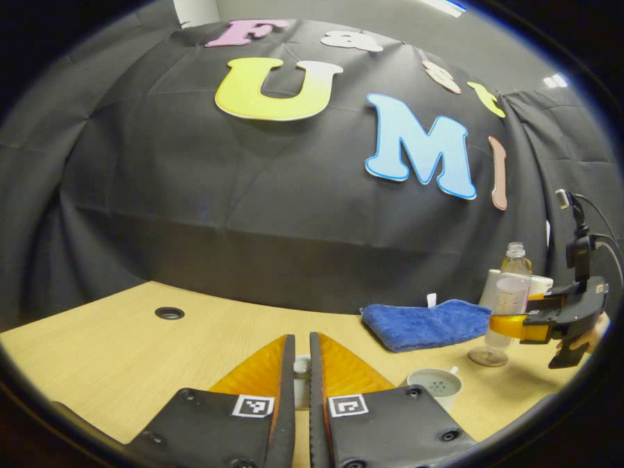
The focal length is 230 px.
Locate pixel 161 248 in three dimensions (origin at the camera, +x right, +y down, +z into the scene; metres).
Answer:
(-0.362, 0.039, 0.444)

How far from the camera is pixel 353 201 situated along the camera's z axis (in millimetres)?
503

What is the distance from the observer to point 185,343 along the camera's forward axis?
24.3 cm

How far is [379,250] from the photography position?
509 millimetres

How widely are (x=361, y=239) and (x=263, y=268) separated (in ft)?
0.78

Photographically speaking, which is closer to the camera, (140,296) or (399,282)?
(140,296)

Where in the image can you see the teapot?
(437, 386)

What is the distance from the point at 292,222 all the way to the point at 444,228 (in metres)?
0.41

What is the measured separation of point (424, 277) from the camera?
0.52 m

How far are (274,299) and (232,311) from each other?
0.363 ft

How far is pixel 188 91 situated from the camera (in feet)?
1.42

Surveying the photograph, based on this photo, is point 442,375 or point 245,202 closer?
point 442,375

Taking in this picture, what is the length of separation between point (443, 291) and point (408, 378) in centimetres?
47.8

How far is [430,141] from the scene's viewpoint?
0.53 m

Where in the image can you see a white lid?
(302, 383)

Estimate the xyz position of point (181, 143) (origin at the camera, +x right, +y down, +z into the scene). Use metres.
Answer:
(-0.316, -0.257, 0.434)

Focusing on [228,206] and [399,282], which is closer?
[228,206]

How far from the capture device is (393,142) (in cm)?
52.0

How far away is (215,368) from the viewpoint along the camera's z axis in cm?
20.5
